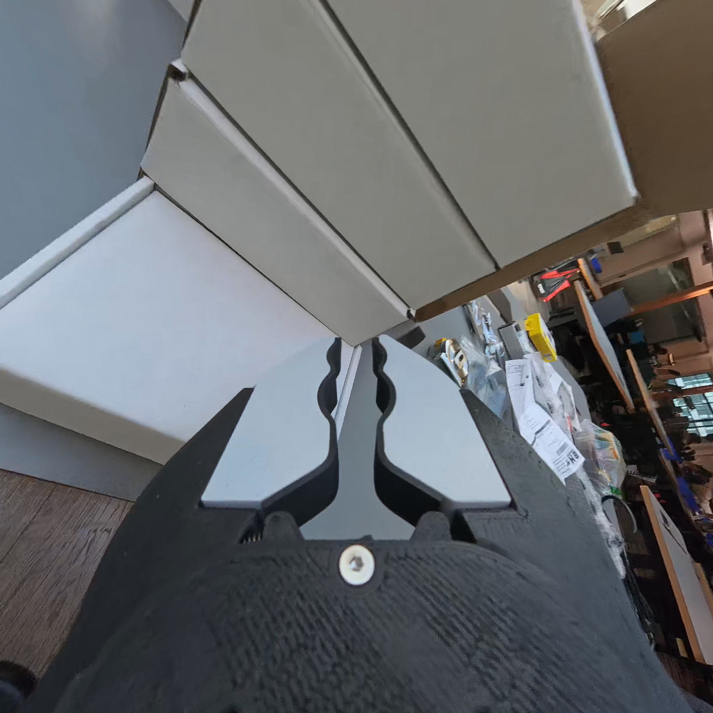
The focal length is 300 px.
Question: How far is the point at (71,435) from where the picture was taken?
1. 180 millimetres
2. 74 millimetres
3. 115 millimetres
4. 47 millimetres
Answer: 1.

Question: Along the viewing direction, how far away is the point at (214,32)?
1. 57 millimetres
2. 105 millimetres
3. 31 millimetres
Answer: 2.

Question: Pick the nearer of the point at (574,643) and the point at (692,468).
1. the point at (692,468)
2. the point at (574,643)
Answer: 2.

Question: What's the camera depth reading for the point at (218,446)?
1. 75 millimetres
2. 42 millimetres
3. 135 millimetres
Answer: 1.

